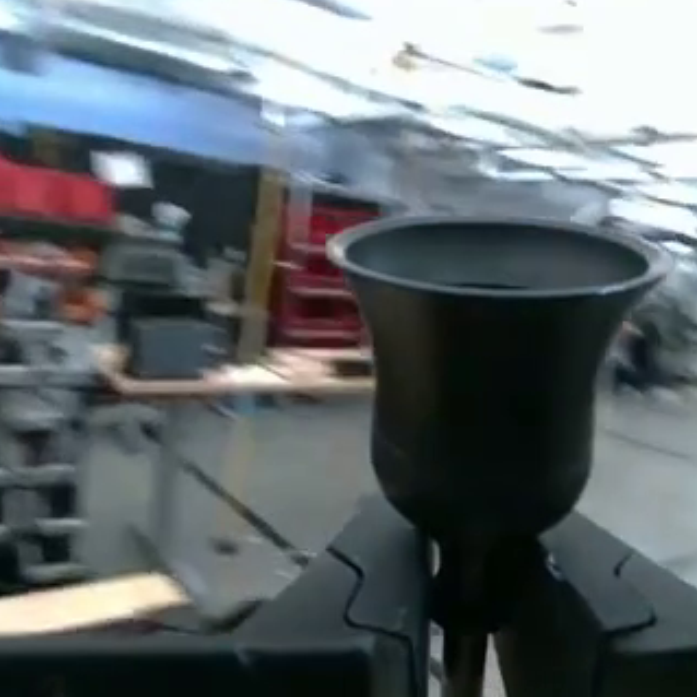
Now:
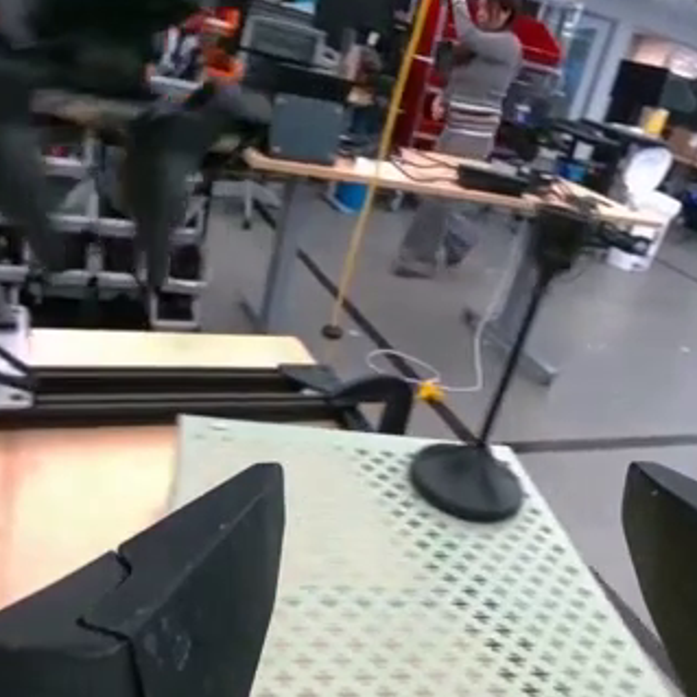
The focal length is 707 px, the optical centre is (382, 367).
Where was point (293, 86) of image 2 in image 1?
[158, 310]
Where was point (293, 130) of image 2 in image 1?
[161, 351]
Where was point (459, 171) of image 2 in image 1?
[334, 365]
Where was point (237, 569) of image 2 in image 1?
on the gripper
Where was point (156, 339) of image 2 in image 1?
out of view
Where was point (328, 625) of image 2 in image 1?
out of view
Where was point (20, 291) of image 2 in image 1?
out of view
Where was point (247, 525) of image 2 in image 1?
on the gripper
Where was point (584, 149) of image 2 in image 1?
hidden
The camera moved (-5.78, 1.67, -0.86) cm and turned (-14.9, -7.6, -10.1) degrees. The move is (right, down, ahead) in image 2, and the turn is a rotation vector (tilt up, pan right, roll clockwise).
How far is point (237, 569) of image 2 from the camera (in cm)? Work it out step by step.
Same point in image 1: it moves with the camera, so can't triangulate
Estimated depth ≈ 8.3 cm
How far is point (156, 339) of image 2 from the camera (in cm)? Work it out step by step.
Same point in image 1: out of view, so can't triangulate
Estimated depth ≈ 76.2 cm
